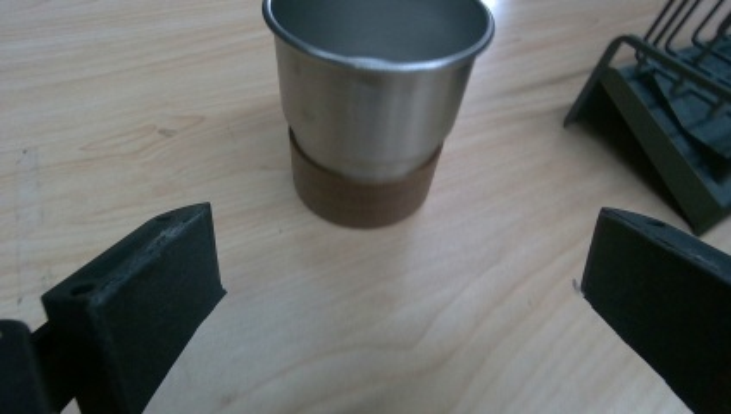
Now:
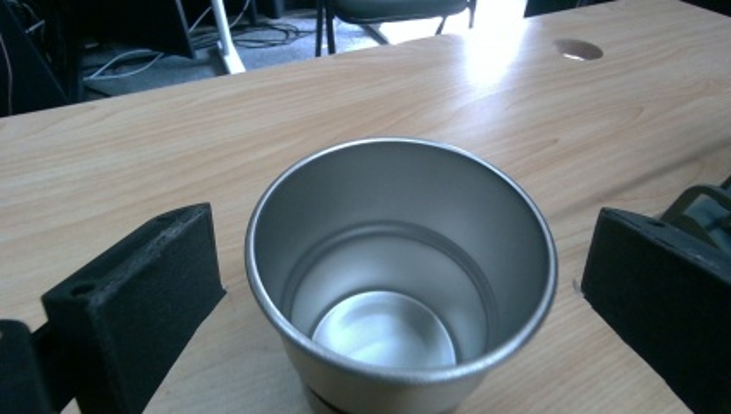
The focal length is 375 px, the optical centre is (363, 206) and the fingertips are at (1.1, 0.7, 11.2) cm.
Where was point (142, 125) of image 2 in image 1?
[135, 7]
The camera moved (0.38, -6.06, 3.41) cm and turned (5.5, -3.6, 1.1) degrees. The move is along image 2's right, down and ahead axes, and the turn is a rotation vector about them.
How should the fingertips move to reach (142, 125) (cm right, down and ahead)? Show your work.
In image 1: (135, 7)
Lens distortion: small
With the camera's turn undone = (135, 7) rotated by (-5.5, 3.6, -1.1) degrees = (172, 61)
Shift in y = 61 − 125 = -64 px
Pixels from centre = 61 − 206 = -145 px
Depth = (focal length × move down − pixels from centre × move ahead) / shift = (375 × (-6.06) − (-145) × 3.41) / (-64) = (-2272.5 − (-494.45)) / (-64) = -1778.05 / (-64) = 27.8 cm
Right of the camera ≈ -16.6 cm
Down from the camera ≈ -6.1 cm
Offset = (right, down, depth) − fingertips = (-16.6, -6.1, 27.8) − (1.1, 0.7, 11.2) = (-17.7, -6.8, 16.6) cm
Between the fingers? no
